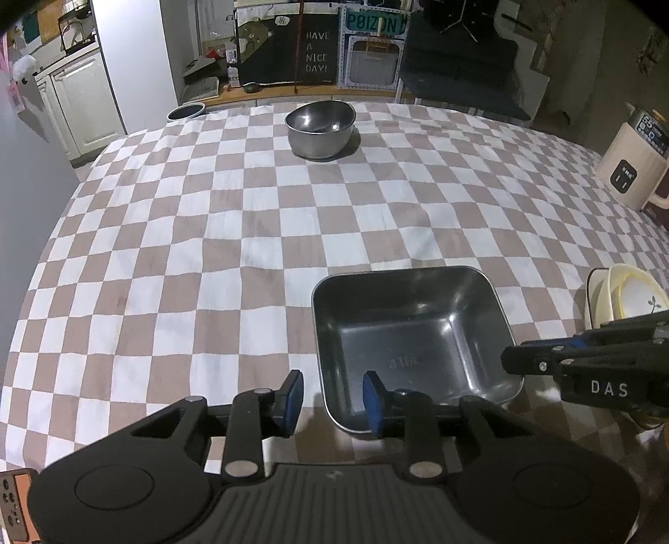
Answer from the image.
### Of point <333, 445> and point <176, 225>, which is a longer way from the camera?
point <176, 225>

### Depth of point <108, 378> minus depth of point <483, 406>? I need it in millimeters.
roughly 114 mm

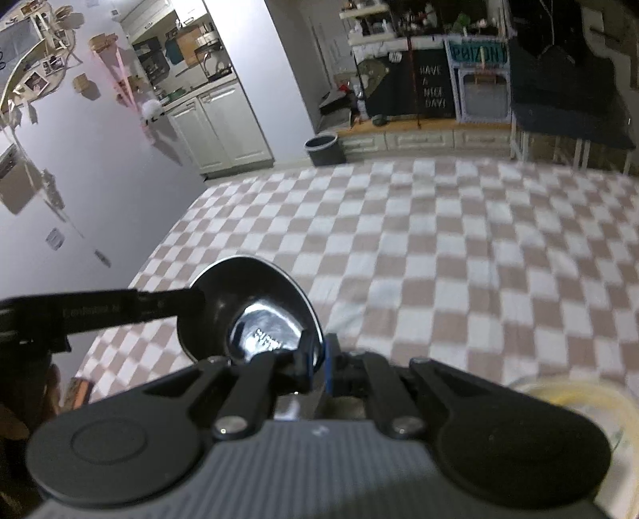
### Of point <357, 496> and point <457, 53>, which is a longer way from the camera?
point <457, 53>

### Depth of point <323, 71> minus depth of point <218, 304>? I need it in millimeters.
roughly 1738 mm

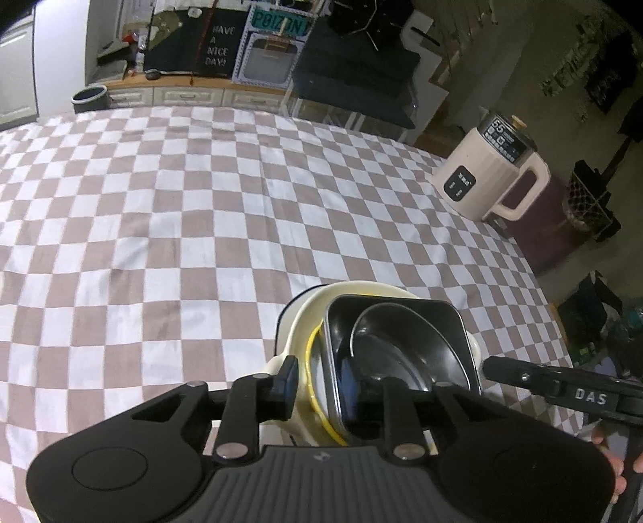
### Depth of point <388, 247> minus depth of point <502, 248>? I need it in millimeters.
roughly -138 mm

